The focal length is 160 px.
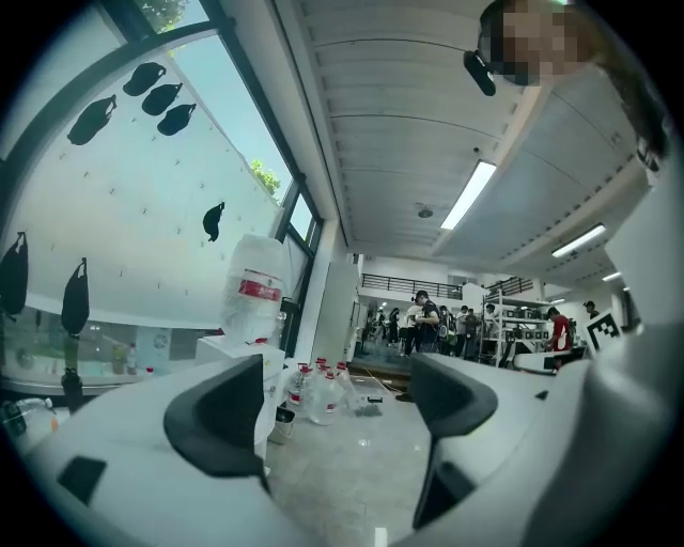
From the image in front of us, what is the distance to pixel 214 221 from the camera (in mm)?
888

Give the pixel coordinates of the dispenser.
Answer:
(236, 359)

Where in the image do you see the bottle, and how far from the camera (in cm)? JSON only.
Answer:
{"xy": [253, 285], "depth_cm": 59.9}

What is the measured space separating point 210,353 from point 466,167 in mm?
2710

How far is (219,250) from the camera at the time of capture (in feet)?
3.182

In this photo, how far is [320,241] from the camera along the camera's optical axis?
2.554 meters

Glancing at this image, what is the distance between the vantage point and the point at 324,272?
2379 millimetres

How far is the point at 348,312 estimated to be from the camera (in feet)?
7.133

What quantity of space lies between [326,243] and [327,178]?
981 millimetres

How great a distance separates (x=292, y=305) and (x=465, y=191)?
243.2 centimetres

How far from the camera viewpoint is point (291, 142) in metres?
1.372

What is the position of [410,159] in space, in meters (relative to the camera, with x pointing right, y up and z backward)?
(0.828, 1.362, -1.592)

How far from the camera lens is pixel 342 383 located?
1.559 metres

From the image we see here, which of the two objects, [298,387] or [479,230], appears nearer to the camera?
[298,387]

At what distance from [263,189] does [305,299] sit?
5.034 ft

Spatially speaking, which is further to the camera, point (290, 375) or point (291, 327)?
point (291, 327)

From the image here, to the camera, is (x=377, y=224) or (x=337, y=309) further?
(x=377, y=224)

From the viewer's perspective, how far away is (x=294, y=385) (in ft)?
4.457

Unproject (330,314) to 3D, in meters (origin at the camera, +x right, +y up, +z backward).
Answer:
(-0.143, -0.563, -2.198)
